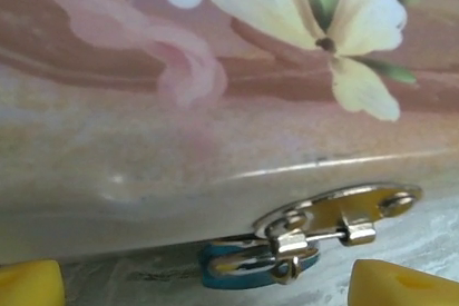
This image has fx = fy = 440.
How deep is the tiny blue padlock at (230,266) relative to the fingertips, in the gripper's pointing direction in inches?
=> Moving straight along its axis, the tool tip reaches the level of the tiny blue padlock at (230,266) after 0.5in.
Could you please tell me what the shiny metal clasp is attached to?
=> The flower-decorated case
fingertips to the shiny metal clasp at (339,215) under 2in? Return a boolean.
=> true
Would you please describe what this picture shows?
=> It shows a close-up of a glossy, floral-patterned case with a metal clasp and a small blue object beside it, with yellow gripper fingers at the bottom corners.
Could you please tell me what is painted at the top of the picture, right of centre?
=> It is a pale cream-coloured flower with green leaves.
